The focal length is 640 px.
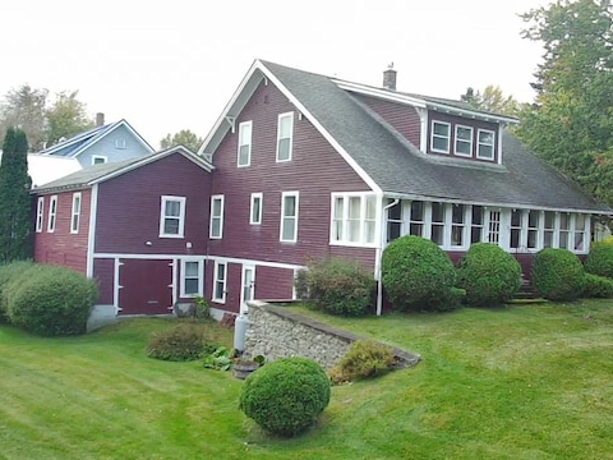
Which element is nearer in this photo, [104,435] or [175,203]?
[104,435]

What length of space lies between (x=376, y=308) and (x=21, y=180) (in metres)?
18.5

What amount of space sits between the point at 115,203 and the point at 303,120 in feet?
25.5

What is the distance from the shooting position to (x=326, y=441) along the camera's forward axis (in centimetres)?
1006

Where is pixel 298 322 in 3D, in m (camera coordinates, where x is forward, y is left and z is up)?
(15.96, 0.21, -2.31)

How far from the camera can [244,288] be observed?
23649mm

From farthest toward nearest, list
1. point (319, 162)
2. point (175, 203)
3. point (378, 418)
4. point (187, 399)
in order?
point (175, 203)
point (319, 162)
point (187, 399)
point (378, 418)

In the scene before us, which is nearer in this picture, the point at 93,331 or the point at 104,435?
the point at 104,435

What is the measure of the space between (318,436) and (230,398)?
11.3 feet

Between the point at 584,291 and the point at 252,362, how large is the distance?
39.8ft

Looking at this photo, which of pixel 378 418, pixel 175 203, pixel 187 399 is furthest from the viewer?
pixel 175 203

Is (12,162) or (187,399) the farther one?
(12,162)

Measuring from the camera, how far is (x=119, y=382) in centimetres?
1495

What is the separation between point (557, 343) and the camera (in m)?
14.5

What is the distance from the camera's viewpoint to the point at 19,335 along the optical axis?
2130cm

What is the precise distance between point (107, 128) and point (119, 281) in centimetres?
2058

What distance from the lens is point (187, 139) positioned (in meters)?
70.5

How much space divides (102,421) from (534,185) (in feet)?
57.9

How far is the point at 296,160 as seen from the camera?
21.5 m

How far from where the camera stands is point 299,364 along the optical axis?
10.8 meters

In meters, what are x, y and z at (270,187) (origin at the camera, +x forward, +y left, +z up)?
(22.86, 1.30, 1.53)

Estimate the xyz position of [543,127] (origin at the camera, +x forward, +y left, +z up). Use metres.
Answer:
(27.24, -10.12, 4.39)

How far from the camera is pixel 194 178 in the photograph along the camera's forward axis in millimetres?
25734
